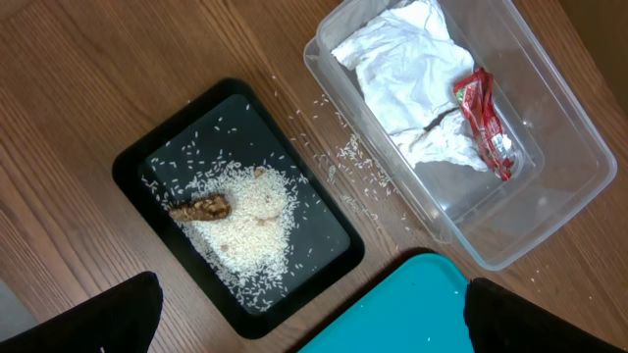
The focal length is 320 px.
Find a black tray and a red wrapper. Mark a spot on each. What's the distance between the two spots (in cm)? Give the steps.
Black tray: pixel (249, 140), depth ≈ 39.9 cm
Red wrapper: pixel (474, 88), depth ≈ 38.1 cm
Offset in the image plane ≈ 28.0 cm
Depth offset = 39.9 - 38.1 = 1.8 cm
Distance = sqrt(offset in the image plane^2 + depth offset^2) = sqrt(28.0^2 + 1.8^2) = 28.1 cm
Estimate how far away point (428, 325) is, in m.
0.430
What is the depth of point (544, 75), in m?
0.336
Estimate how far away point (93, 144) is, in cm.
38.3
